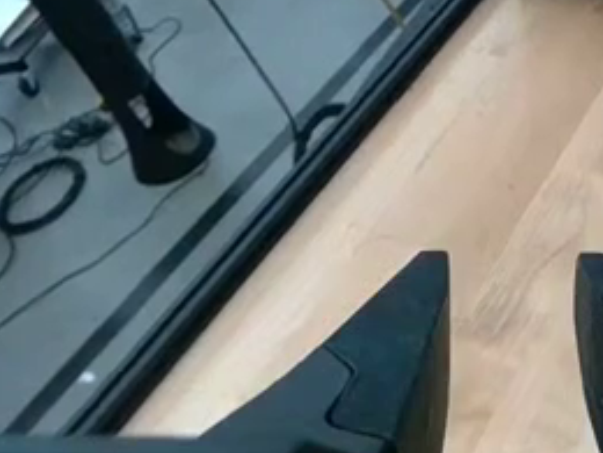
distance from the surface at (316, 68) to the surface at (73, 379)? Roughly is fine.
Around 109 centimeters, point to point.
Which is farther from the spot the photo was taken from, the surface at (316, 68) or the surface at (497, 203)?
The surface at (316, 68) is deeper.
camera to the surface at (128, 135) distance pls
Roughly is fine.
Close to 220 centimeters.
